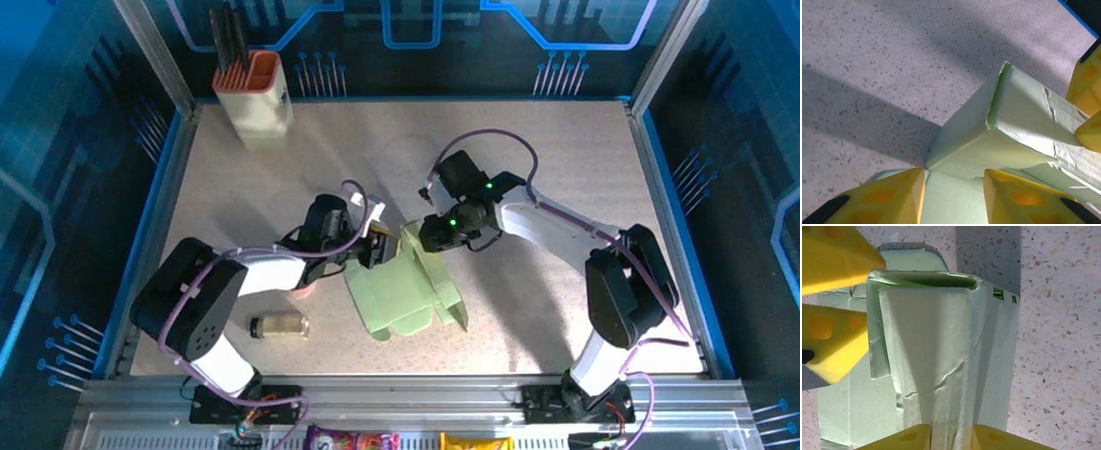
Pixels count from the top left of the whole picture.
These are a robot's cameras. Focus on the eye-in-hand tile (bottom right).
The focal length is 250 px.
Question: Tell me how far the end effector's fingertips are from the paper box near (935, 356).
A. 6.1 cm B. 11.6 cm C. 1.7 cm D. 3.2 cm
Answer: D. 3.2 cm

